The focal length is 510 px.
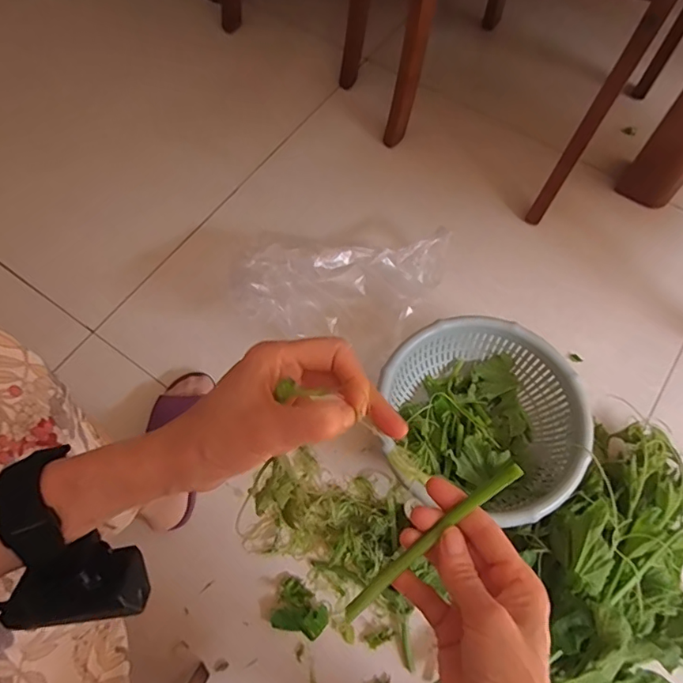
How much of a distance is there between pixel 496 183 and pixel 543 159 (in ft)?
0.31

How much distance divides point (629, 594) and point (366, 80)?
1063mm

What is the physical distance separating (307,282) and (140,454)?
56.3 cm

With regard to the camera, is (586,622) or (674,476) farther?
(674,476)

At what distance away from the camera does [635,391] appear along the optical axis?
2.663ft

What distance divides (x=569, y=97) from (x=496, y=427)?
35.62 inches

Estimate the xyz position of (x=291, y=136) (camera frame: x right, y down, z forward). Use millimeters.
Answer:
(-103, -421, 1041)

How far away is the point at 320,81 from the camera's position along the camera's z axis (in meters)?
1.09

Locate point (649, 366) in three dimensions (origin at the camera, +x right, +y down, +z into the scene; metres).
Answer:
(0.511, 0.041, 0.842)

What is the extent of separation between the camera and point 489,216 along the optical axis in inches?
39.60

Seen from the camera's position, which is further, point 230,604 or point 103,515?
point 230,604

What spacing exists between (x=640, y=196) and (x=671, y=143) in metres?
0.14

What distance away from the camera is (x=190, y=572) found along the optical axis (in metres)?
0.70

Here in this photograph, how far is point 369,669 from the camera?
65.5cm

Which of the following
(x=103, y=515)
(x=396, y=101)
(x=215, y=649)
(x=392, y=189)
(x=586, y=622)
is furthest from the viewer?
(x=392, y=189)

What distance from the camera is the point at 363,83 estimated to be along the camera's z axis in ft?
3.65

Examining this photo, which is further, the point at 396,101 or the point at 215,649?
the point at 396,101

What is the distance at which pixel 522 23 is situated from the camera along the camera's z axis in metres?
1.16

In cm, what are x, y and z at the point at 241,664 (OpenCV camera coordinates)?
(-12.9, 41.8, 65.7)

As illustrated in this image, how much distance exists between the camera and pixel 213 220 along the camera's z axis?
95.1 cm

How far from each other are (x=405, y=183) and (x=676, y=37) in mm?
564

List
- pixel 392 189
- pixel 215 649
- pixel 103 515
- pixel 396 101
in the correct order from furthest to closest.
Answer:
1. pixel 392 189
2. pixel 396 101
3. pixel 215 649
4. pixel 103 515

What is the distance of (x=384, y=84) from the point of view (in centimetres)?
112.7
